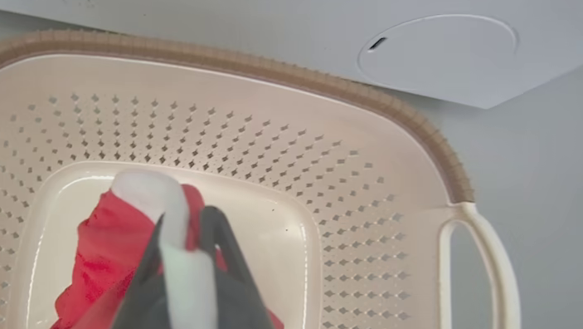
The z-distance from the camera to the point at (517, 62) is 37.1cm.
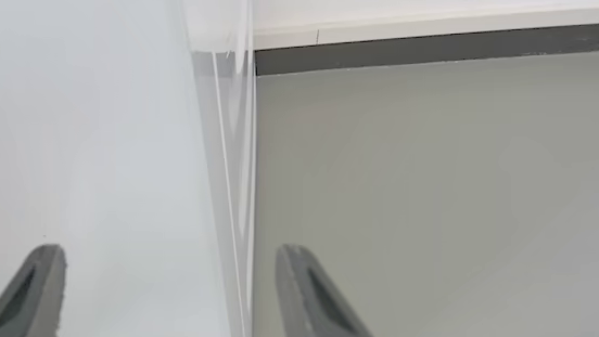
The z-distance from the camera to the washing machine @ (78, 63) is 17.8cm.
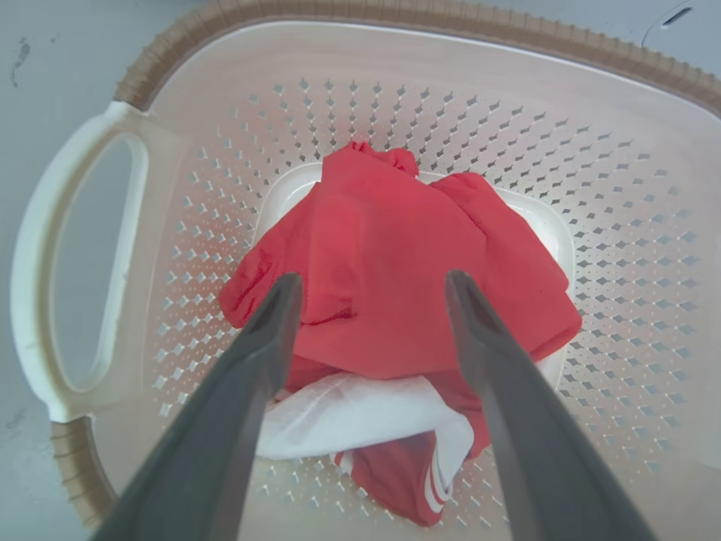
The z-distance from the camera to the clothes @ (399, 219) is 19.2cm.
